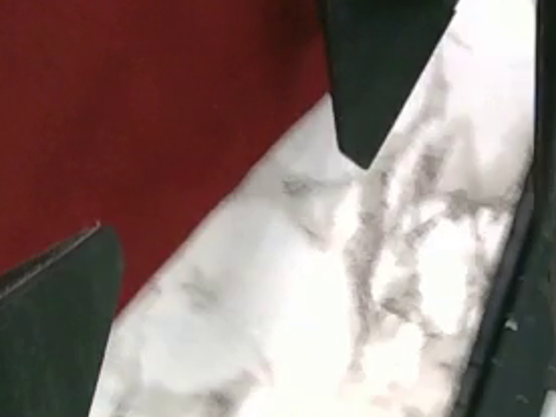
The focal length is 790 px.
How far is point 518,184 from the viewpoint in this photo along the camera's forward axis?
41.2 centimetres

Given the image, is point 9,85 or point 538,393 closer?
point 9,85

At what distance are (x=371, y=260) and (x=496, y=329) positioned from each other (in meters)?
0.092

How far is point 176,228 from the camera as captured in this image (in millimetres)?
282

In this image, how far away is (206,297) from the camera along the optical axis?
295mm

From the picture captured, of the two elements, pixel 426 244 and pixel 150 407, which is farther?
pixel 426 244

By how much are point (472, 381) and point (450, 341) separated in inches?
1.06

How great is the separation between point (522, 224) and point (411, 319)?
0.098 metres

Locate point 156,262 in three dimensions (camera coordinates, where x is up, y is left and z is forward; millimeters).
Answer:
(-18, 41, 278)

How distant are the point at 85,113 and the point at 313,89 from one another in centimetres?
9.9

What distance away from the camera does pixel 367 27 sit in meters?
0.252

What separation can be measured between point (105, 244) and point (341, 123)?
123 millimetres

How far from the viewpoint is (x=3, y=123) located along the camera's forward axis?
253 millimetres

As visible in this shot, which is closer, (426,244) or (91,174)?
(91,174)

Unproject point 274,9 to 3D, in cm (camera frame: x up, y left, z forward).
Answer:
(8.0, 0.1, 31.6)

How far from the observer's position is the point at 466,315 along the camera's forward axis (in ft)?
1.239

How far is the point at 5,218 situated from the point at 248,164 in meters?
0.092

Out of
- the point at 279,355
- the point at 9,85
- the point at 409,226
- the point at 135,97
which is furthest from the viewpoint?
the point at 409,226

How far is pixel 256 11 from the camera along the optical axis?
0.311 m

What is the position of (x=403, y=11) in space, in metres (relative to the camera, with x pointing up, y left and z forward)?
(0.066, -0.042, 0.257)

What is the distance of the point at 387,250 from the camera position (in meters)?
0.350

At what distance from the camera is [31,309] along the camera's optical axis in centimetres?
11.7

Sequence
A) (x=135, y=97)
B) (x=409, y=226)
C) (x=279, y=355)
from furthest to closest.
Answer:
(x=409, y=226)
(x=279, y=355)
(x=135, y=97)
